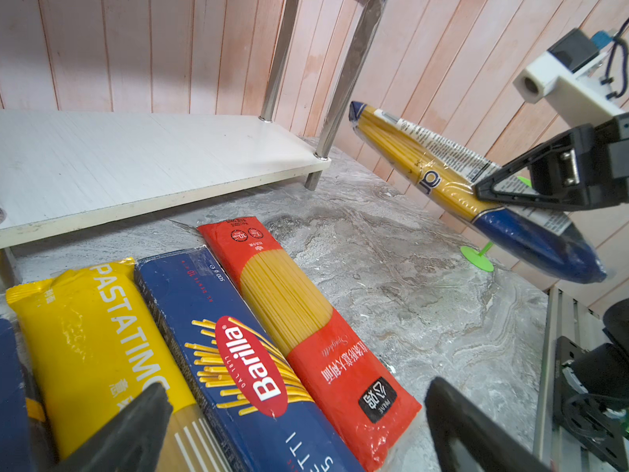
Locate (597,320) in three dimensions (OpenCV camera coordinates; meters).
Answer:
(0.584, 0.163, 0.585)

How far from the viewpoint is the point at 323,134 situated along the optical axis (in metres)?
0.501

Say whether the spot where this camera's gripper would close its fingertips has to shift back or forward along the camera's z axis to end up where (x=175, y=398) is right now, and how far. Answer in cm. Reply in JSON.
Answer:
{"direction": "forward", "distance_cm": 7.4}

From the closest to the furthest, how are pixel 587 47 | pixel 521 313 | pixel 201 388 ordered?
pixel 201 388
pixel 587 47
pixel 521 313

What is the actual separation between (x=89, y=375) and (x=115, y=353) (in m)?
0.017

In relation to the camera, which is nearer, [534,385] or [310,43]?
[534,385]

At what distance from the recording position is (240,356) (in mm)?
197

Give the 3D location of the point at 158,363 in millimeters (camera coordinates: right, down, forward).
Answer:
(-111, 84, 177)

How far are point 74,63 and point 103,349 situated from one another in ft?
1.537

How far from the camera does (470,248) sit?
2.075 feet

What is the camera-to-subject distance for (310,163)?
47.8 cm

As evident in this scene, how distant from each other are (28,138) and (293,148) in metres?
0.362

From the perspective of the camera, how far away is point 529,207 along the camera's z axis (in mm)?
268

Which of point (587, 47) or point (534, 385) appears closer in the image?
point (587, 47)

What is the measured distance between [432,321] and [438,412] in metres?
0.325

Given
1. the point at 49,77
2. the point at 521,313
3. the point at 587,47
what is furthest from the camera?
the point at 521,313

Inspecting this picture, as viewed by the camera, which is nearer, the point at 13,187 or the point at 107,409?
the point at 107,409

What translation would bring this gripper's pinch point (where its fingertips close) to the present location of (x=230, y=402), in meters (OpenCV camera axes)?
(-0.051, 0.054, 0.084)

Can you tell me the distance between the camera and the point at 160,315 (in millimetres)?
205

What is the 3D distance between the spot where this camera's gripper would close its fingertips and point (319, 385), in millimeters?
146

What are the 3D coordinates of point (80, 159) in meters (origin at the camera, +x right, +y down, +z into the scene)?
(-0.242, -0.074, 0.259)

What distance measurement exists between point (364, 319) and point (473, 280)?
11.84 inches

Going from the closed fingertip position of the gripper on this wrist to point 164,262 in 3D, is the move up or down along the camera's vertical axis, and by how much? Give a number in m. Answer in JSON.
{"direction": "up", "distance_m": 0.030}

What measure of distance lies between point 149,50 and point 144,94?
70mm

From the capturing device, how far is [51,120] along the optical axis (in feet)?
0.951

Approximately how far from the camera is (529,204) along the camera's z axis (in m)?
0.265

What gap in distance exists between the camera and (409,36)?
2.376 ft
